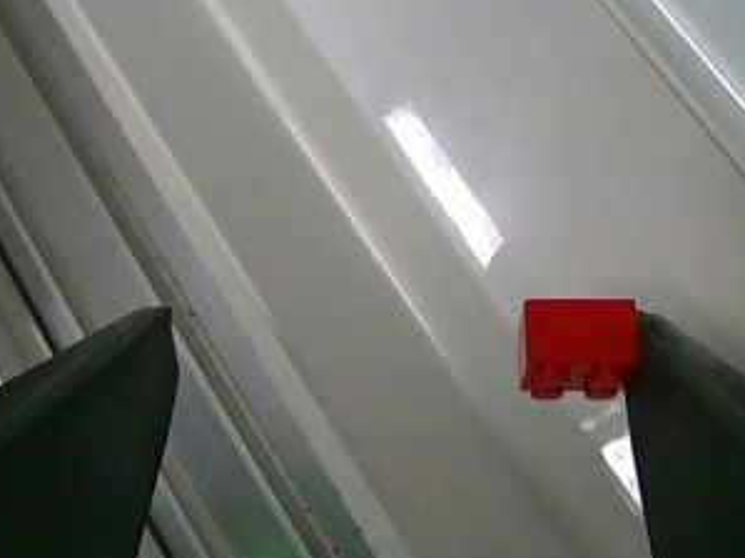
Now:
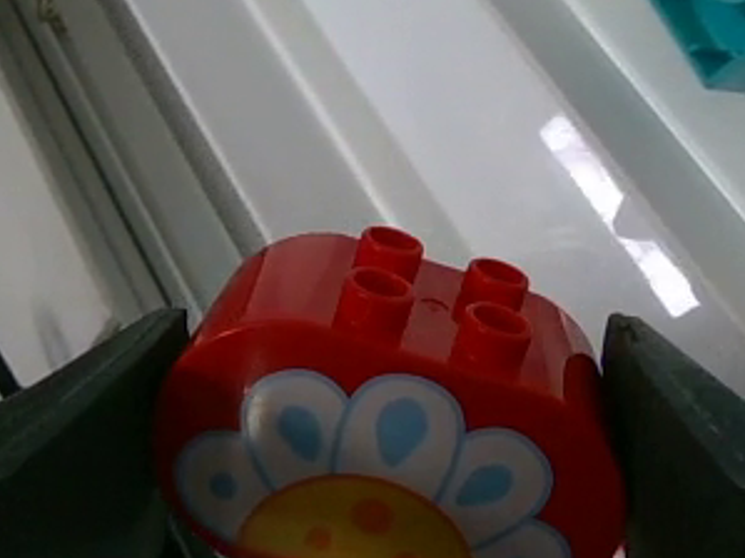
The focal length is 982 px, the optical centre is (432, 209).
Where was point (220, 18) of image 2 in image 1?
out of view
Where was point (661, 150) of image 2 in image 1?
[701, 99]
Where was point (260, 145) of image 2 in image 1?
[163, 88]
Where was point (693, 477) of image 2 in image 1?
on the gripper
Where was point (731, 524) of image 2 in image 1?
on the gripper
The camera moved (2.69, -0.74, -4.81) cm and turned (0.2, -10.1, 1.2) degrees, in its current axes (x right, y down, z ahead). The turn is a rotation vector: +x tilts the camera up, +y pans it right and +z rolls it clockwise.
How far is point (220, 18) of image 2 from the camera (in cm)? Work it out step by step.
In image 1: out of view, so can't triangulate
Depth by eye ~ 28.4 cm
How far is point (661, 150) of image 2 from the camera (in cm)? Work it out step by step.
In image 1: (701, 99)
Lens distortion: small
Corrected for the turn = (701, 99) rotated by (-0.2, 10.1, -1.2) degrees = (896, 87)
Disparity in x = 896 - 661 = 235 px
Pixels from centre = 896 - 432 = 464 px
Depth = (focal length * move right - pixels from centre * move ahead) / disparity = (982 * 2.69 - 464 * (-4.81)) / 235 = (2641.58 - (-2231.84)) / 235 = 4873.42 / 235 = 20.7 cm
